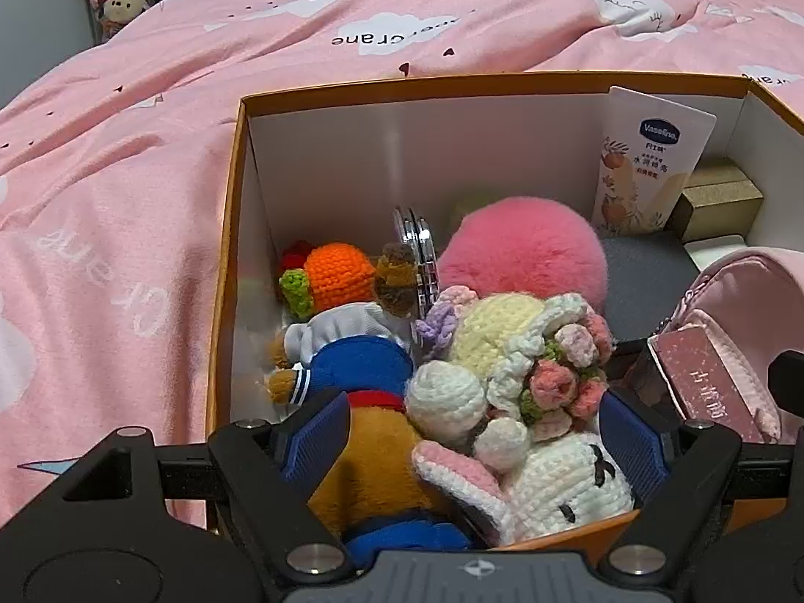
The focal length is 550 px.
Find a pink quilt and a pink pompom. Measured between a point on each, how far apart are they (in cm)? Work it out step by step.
Pink quilt: at (53, 254), depth ~ 19.6 cm
Pink pompom: at (521, 244), depth ~ 24.0 cm
Offset across the image ~ 21.4 cm
Depth offset = 24.0 - 19.6 = 4.4 cm
Straight-line distance = sqrt(offset across the image**2 + depth offset**2) = sqrt(21.4**2 + 4.4**2) = 21.8 cm
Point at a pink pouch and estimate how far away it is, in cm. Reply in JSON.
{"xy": [758, 304], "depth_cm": 18.3}
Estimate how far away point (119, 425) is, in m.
0.169
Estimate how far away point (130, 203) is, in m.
0.247
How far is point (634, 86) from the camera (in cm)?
28.6
